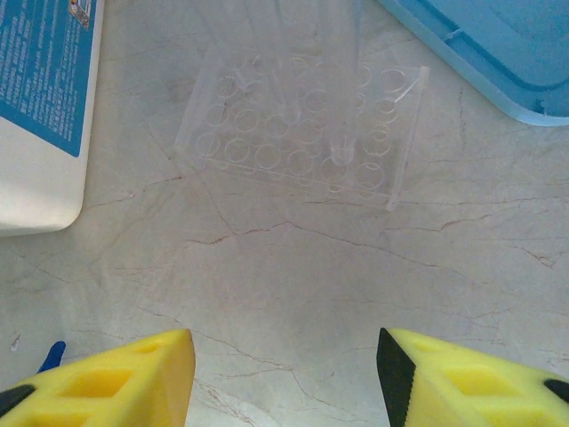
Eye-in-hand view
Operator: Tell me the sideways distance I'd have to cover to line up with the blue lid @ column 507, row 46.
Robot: right 13.6 centimetres
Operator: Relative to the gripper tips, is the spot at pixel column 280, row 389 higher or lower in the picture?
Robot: lower
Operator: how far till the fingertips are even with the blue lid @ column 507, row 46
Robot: approximately 16.7 centimetres
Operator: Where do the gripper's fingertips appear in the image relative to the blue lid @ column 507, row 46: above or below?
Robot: below
